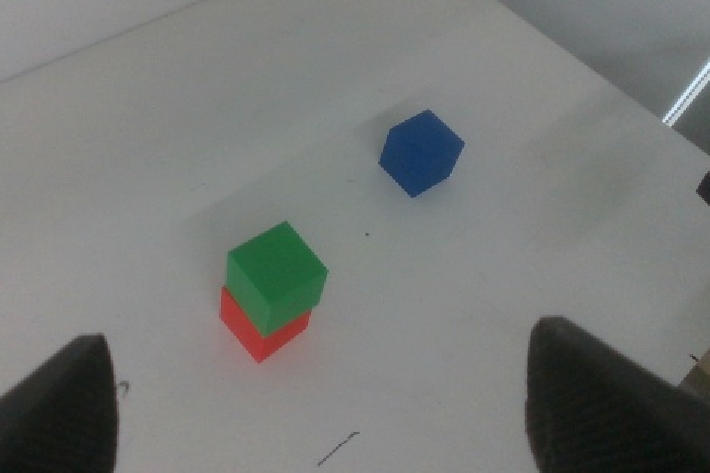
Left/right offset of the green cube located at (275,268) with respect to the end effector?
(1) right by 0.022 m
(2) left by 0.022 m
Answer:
2
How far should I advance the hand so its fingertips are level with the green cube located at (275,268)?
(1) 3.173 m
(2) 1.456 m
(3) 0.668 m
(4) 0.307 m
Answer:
4
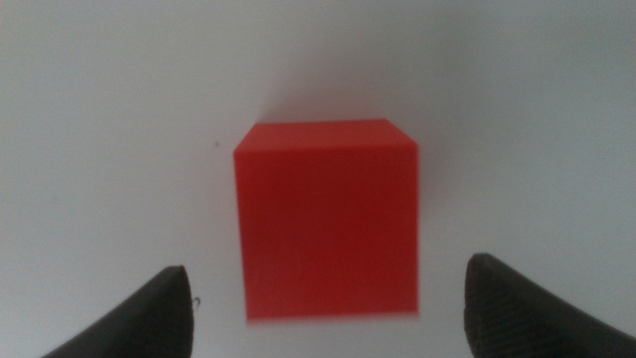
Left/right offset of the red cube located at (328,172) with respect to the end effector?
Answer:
Left by 0.001 m
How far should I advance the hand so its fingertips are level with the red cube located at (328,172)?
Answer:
0.013 m
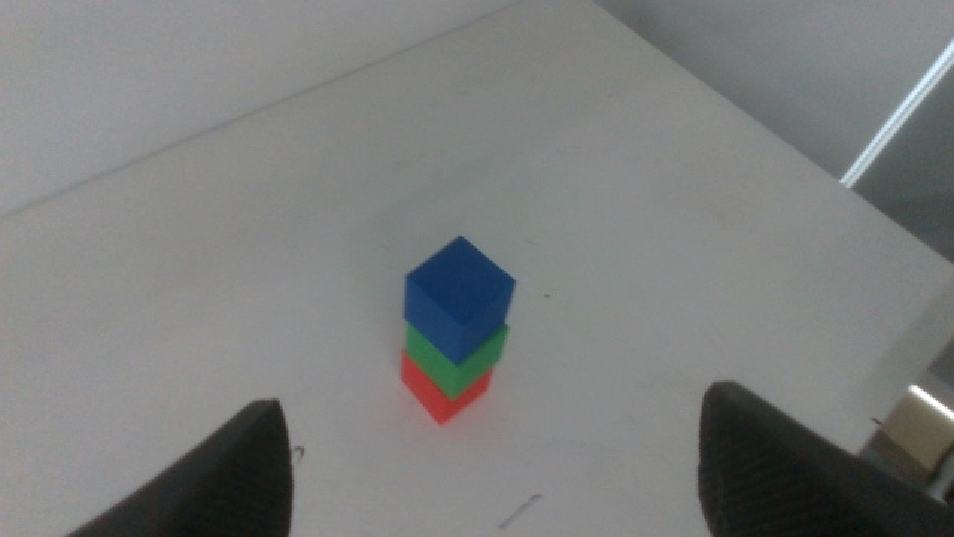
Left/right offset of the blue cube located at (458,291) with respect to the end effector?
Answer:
Left by 0.015 m
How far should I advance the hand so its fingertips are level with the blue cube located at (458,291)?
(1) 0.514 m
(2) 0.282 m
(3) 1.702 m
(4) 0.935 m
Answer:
2
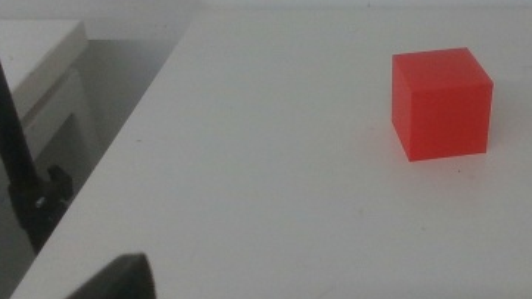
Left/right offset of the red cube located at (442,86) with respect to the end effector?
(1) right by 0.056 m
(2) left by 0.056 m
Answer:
1
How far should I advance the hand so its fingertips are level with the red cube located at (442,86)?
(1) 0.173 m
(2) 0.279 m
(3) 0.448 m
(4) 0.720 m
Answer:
2
